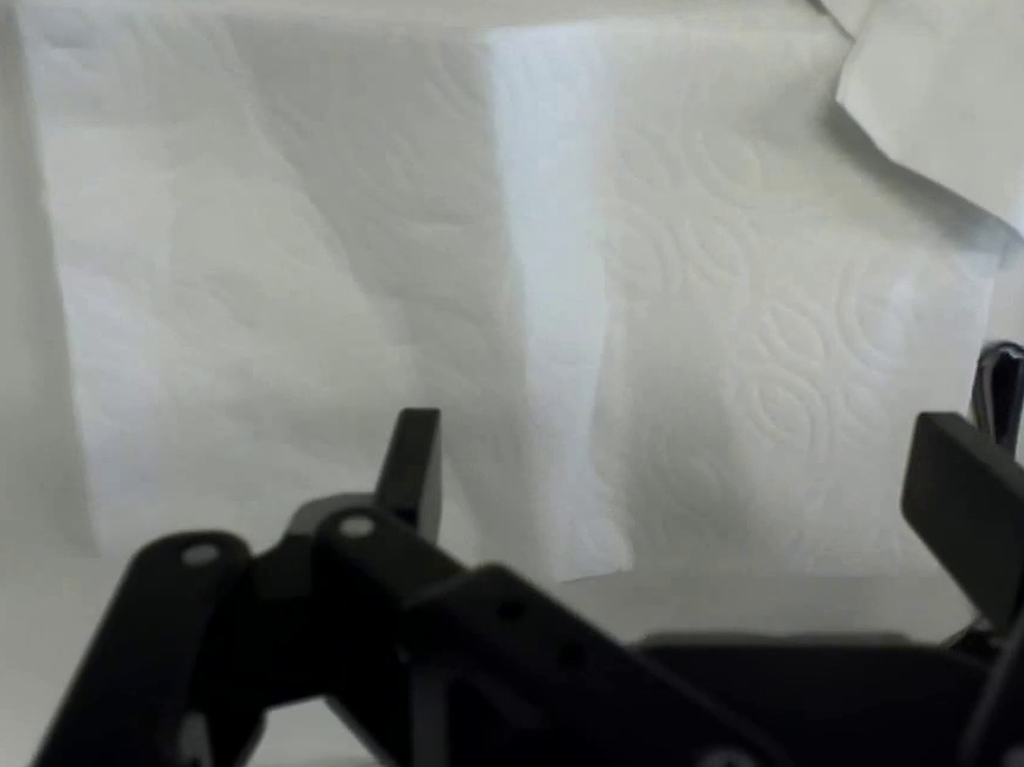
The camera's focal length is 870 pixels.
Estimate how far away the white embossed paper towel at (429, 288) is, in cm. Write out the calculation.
Real size: about 27.9 cm
Edge pixels: (62, 289), (990, 288)
Apparent size = sqrt((990 - 62)^2 + (289 - 288)^2) = 928 px
Distance = focal length * real size / apparent size = 870 * 27.9 / 928 = 26.2 cm
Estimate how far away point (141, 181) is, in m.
0.24
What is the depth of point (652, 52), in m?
0.24
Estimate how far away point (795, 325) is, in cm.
26.9
